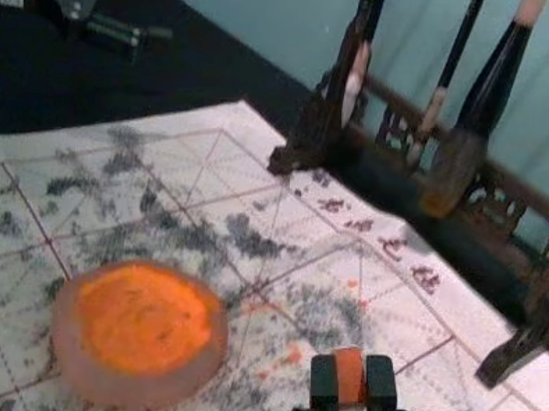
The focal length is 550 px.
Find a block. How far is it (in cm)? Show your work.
Location: (350, 378)
Edges: (348, 347), (354, 405)
Apparent size = √((354 - 348)² + (405 - 347)²) = 58 px
Actual size ≈ 1.6 cm
Distance from the camera = focal length · actual size / apparent size = 550 · 1.6 / 58 = 15.2 cm
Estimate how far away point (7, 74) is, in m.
0.523
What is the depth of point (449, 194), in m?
0.375
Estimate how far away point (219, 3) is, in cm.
77.6
